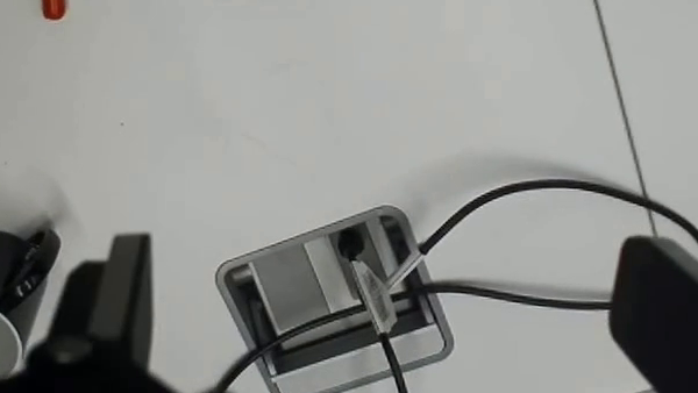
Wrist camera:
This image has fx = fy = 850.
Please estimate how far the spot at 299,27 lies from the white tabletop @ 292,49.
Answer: 1.7 centimeters
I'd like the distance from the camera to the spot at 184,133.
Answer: 63.9 centimeters
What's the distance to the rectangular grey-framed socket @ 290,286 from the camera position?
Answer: 71.0 centimeters
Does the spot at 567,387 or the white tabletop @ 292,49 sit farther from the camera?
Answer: the spot at 567,387
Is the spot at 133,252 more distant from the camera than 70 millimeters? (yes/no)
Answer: yes
